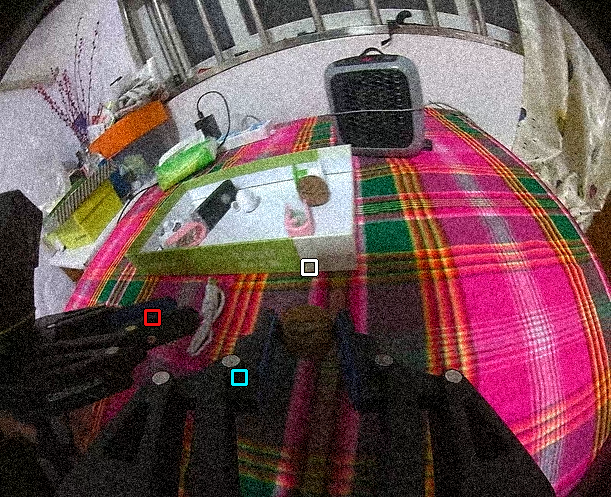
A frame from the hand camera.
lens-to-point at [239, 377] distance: 7 cm.
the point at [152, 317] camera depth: 11 cm.
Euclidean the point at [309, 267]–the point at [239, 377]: 10 cm.
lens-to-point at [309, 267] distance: 17 cm.
